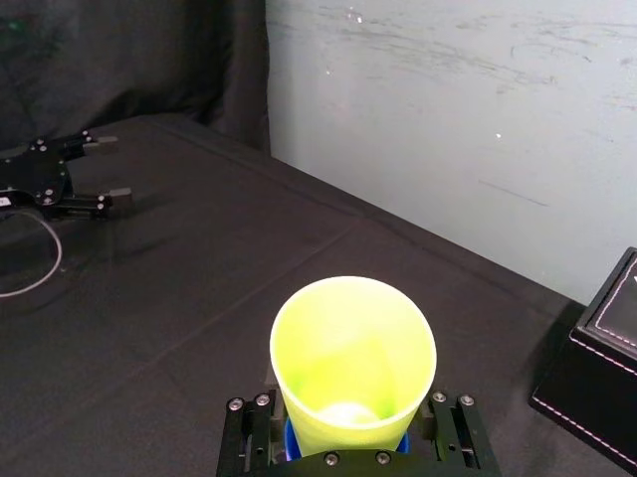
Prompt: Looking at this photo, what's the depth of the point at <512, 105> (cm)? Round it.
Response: 61cm

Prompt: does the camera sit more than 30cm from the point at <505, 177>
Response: Yep

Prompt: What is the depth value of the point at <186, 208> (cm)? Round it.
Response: 55cm

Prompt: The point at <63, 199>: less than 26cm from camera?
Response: Nope

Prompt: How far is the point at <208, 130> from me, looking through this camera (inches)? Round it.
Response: 30in

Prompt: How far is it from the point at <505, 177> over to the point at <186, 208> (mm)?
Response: 519mm

